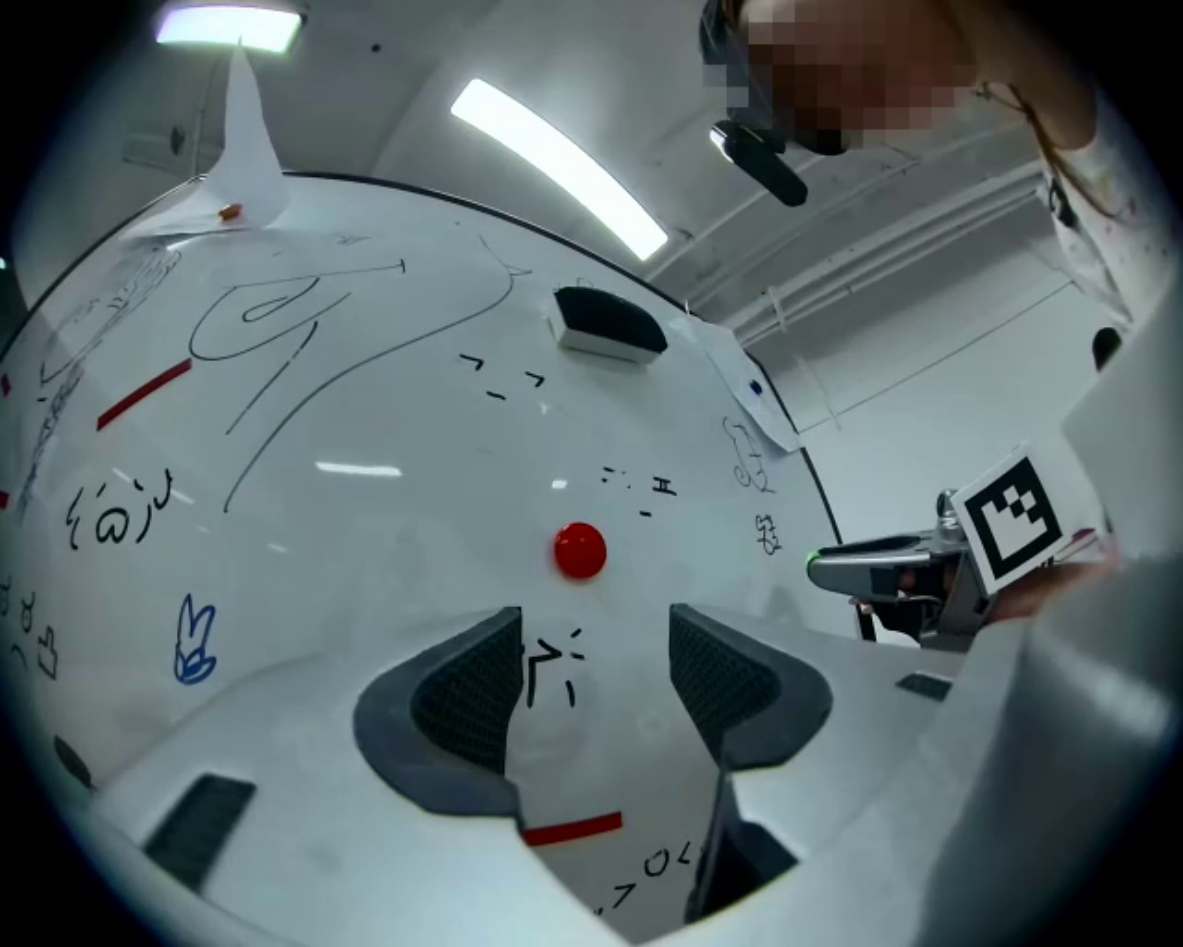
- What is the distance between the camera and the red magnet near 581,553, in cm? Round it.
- Approximately 14 centimetres.
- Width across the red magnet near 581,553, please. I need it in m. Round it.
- Approximately 0.03 metres.
